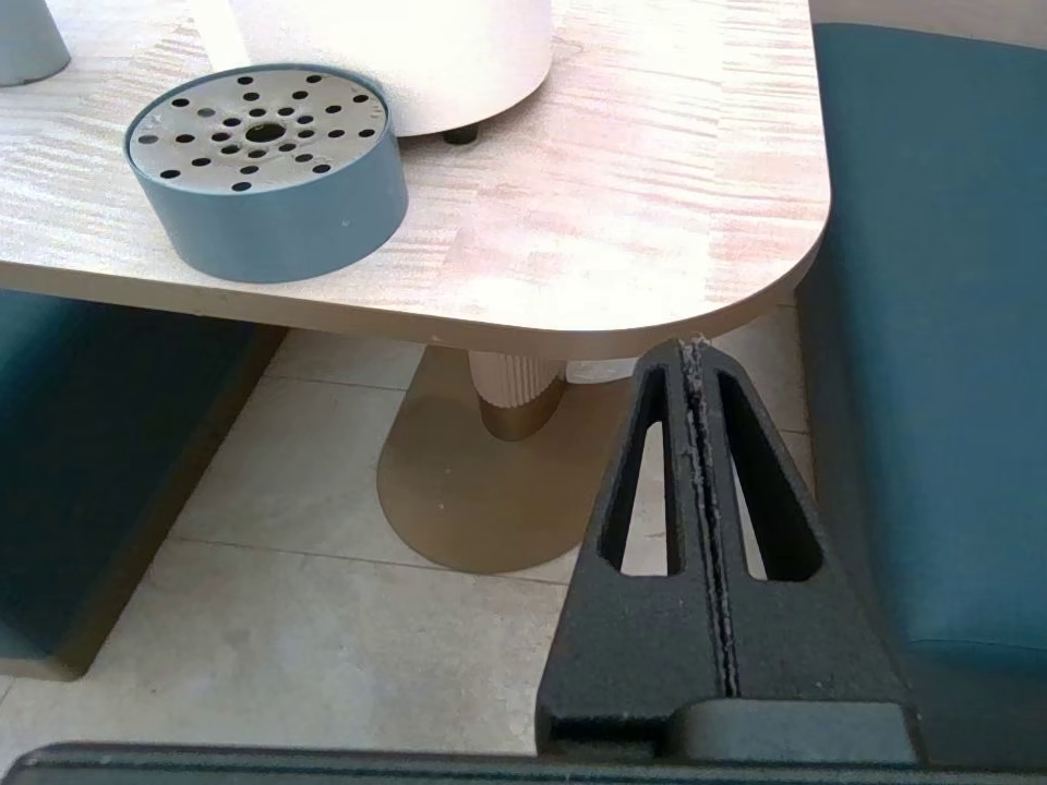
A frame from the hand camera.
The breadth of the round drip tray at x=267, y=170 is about 11 cm.
